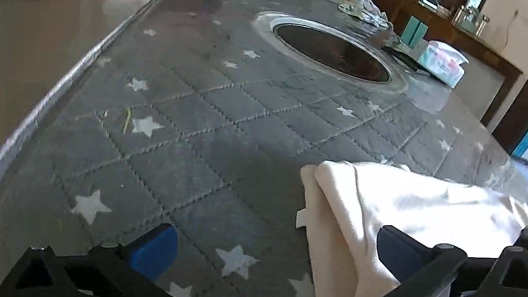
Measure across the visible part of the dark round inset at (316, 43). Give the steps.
Real size ≈ 23.6 cm
Endpoints: (277, 25), (389, 77)
Apparent size = √((389 - 277)² + (77 - 25)²) = 123 px
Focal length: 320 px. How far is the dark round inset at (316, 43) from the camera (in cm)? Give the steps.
Depth = focal length · real size / apparent size = 320 · 23.6 / 123 = 61.4 cm
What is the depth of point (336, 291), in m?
0.18
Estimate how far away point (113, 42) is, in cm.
33.8
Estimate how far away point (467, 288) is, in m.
0.08
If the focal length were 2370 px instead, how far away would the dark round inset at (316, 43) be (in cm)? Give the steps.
Depth = focal length · real size / apparent size = 2370 · 23.6 / 123 = 454.7 cm
